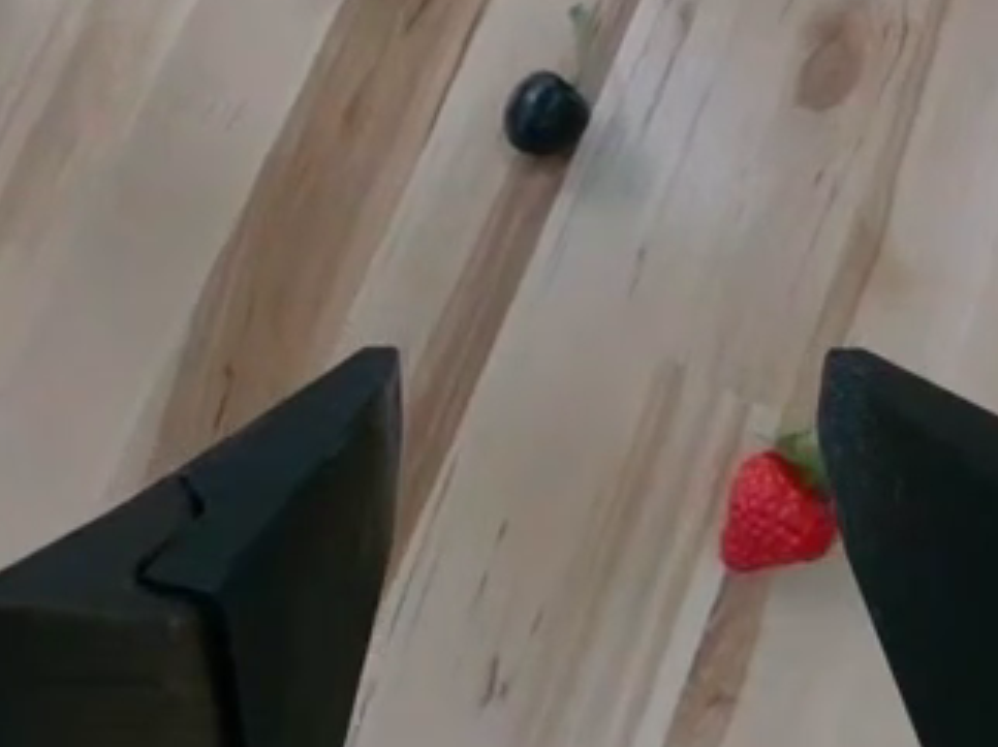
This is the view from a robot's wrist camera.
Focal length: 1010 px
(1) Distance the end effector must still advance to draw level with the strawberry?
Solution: about 130 mm
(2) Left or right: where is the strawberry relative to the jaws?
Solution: right
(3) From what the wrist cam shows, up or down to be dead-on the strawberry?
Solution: down
